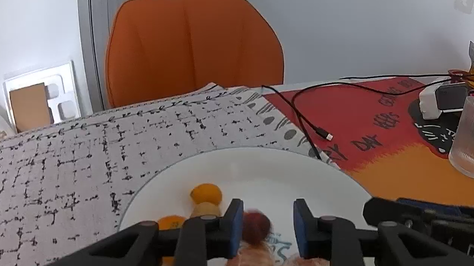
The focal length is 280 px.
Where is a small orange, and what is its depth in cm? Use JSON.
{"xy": [206, 192], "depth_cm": 23.2}
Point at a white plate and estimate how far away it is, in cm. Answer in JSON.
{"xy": [267, 179], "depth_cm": 26.5}
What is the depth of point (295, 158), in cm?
27.1
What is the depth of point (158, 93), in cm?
61.6
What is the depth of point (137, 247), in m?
0.075
